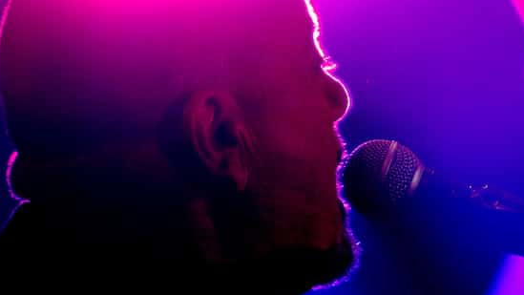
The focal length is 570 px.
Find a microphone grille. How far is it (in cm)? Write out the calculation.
Location: (380, 176)
Edge pixels: (345, 197), (415, 155)
Size in the image = √((415 − 345)² + (197 − 155)²) = 82 px
Actual size ≈ 5.0 cm
Distance = focal length × actual size ÷ size in the image = 570 × 5.0 ÷ 82 = 34.8 cm
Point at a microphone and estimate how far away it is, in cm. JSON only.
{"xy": [476, 212], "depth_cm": 34.6}
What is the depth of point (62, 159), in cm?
23.1
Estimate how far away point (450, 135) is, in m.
0.485
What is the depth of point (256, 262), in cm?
24.6
